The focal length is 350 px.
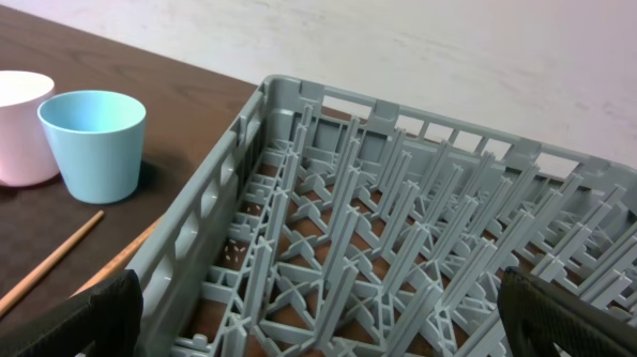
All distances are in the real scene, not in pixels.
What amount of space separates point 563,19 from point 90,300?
619 millimetres

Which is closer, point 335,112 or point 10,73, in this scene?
point 10,73

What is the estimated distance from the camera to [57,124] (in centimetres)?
28.8

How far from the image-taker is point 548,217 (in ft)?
1.202

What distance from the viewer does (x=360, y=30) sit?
21.56 inches

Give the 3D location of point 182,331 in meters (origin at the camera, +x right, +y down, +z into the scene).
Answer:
(-0.091, 0.103, 0.234)

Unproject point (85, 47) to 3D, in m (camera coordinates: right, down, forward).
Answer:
(-0.406, -0.229, 0.599)

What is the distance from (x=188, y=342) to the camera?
0.739ft

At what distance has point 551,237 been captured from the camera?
0.413m

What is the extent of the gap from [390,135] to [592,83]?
340 mm

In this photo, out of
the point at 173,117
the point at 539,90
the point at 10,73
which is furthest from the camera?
the point at 539,90

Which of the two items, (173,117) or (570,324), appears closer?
(570,324)

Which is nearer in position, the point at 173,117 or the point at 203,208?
the point at 203,208

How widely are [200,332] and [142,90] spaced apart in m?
0.413

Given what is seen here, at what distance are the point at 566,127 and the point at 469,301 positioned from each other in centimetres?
41.0

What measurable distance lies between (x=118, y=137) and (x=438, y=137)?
0.496 meters

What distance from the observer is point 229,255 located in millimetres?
299

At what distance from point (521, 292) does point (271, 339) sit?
8.14 inches

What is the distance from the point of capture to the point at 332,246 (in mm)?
273

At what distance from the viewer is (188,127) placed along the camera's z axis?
0.466m

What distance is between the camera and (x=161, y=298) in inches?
7.70

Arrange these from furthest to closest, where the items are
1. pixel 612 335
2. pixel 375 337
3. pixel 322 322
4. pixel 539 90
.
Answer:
pixel 539 90 > pixel 375 337 > pixel 322 322 > pixel 612 335

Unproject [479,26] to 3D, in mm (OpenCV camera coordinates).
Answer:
(239, -227, 507)
